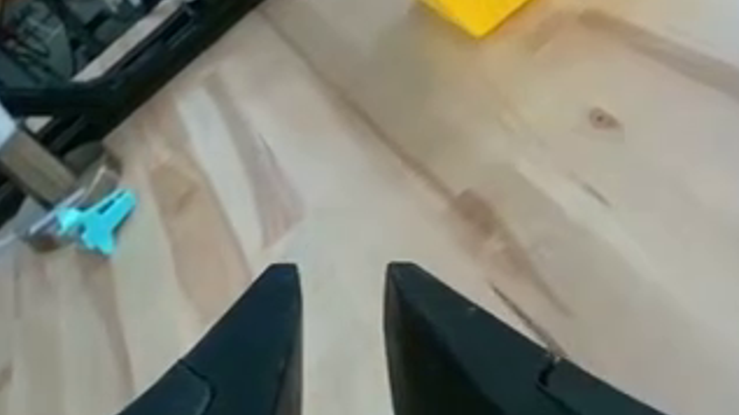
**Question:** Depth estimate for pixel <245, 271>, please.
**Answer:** 40.7 centimeters

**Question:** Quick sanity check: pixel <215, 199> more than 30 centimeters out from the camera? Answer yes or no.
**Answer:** yes

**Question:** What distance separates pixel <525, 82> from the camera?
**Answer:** 38.1 centimeters

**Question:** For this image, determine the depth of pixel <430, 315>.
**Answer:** 8.9 centimeters

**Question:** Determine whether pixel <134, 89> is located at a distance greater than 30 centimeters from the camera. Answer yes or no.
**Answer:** yes

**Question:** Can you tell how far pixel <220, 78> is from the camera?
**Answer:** 57.8 centimeters

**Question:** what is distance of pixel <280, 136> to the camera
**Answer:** 47.5 centimeters

